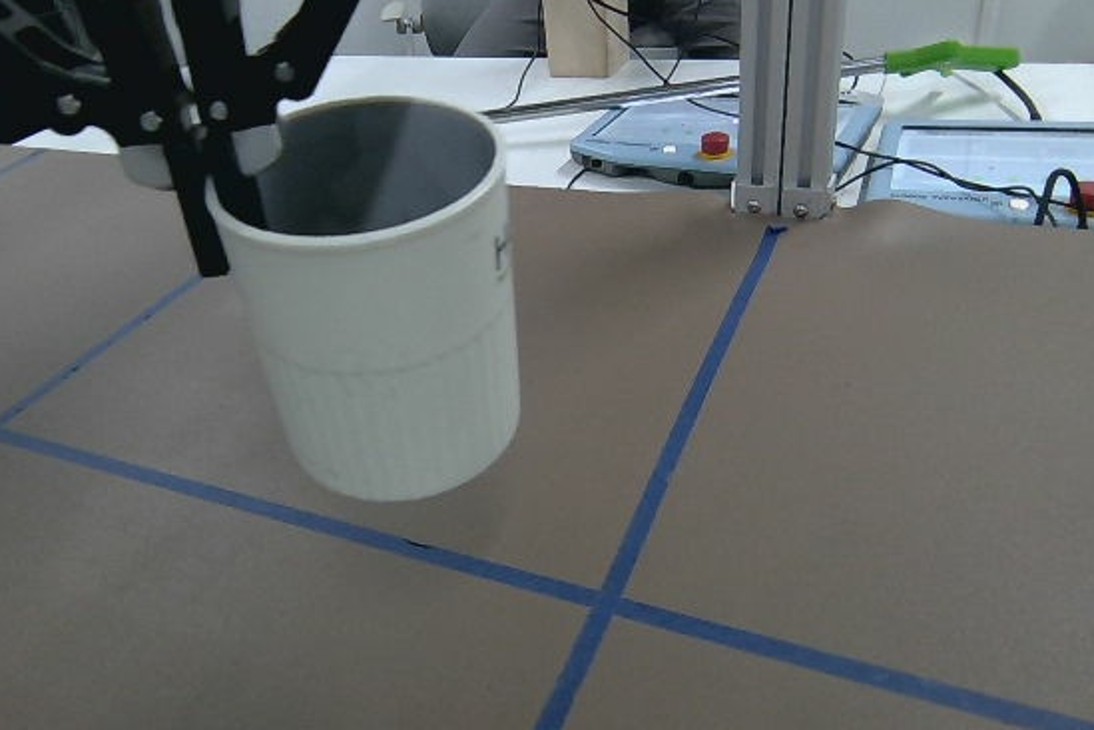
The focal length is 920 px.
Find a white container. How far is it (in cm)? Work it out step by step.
Pixel: (373, 274)
Edges: (248, 307), (511, 291)
Apparent span = √((511 − 248)² + (307 − 291)²) = 263 px
Actual span ≈ 8.5 cm
Distance = focal length × actual span ÷ apparent span = 920 × 8.5 ÷ 263 = 29.7 cm
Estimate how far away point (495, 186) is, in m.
0.282
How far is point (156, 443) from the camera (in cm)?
52.3
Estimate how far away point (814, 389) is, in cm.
49.3
